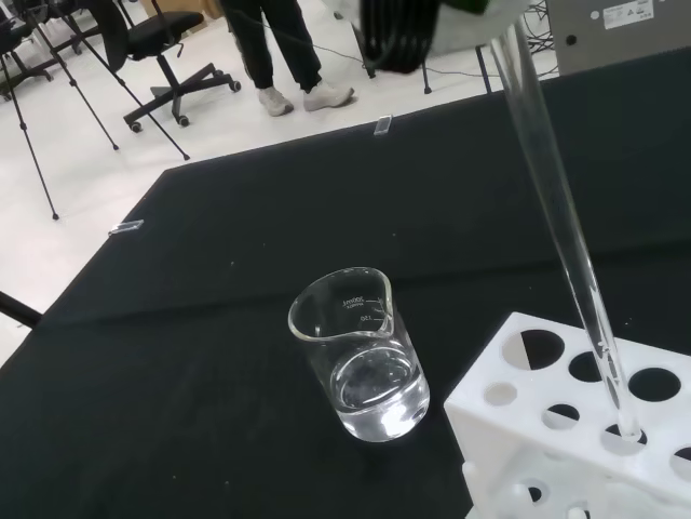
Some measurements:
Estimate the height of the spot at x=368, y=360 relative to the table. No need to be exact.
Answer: about 3 inches
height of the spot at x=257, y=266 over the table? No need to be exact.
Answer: about 0 inches
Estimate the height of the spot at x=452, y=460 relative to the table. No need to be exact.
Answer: about 0 inches
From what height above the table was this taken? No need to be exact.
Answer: about 13 inches
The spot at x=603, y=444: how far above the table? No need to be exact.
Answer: about 3 inches
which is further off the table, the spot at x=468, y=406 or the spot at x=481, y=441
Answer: the spot at x=468, y=406
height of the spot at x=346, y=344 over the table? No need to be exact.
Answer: about 3 inches
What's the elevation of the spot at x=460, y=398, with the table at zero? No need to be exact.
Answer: about 3 inches
